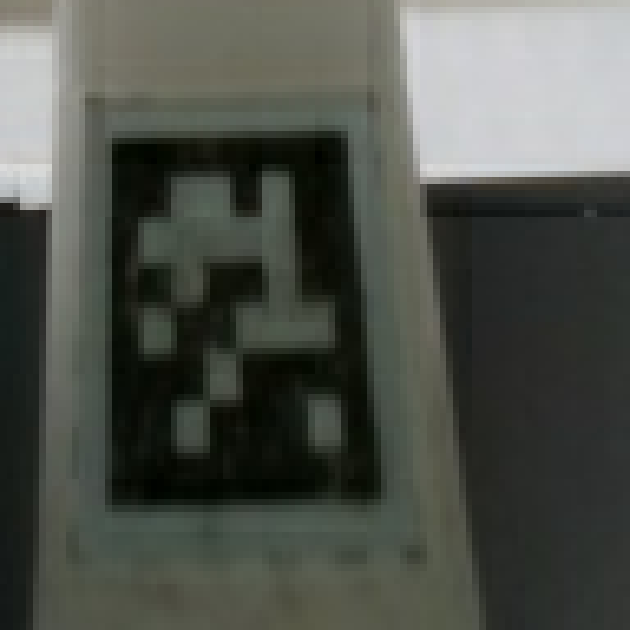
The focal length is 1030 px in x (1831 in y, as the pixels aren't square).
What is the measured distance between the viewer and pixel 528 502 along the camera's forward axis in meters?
0.265

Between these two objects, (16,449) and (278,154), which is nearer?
(278,154)

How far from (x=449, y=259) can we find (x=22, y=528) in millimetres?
109

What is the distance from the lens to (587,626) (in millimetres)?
286

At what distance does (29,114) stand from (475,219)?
0.331 feet

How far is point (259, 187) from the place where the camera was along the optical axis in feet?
0.250

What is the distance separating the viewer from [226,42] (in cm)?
8.0

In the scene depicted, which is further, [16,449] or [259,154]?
[16,449]

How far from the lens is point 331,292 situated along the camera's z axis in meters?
0.074

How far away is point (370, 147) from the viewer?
0.258 feet

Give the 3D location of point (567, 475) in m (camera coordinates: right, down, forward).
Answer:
(0.060, 0.021, 0.262)

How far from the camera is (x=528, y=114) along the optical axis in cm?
18.0

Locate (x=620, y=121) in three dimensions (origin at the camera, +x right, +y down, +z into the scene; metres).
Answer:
(0.051, -0.019, 0.183)

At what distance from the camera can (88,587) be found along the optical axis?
0.213 feet

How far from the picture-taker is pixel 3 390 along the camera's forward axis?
0.763 ft

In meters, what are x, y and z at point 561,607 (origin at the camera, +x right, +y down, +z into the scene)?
(0.062, 0.042, 0.282)

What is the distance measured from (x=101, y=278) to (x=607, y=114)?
0.128 metres

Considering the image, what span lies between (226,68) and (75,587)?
0.086ft
